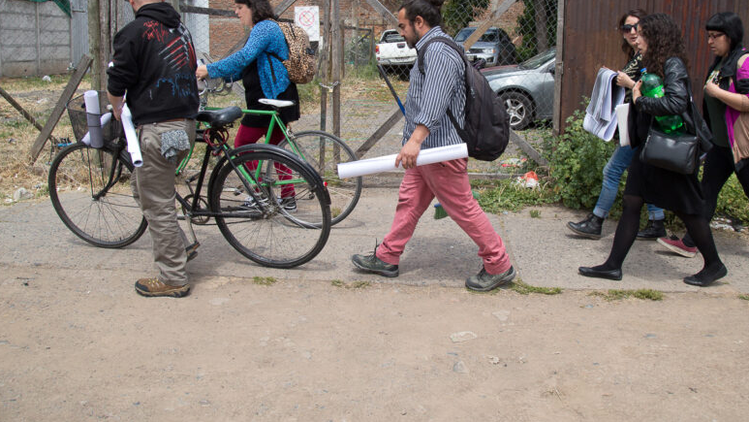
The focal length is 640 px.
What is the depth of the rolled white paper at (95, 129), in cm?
434.0
